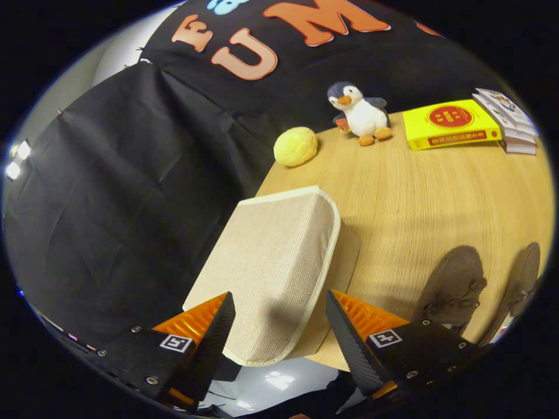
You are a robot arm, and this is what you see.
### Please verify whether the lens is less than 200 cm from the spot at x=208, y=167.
yes

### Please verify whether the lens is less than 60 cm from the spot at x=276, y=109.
no

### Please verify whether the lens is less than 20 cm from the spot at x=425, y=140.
no

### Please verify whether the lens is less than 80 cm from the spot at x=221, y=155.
no

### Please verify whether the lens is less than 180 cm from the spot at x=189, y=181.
yes

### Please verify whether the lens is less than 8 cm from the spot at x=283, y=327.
no

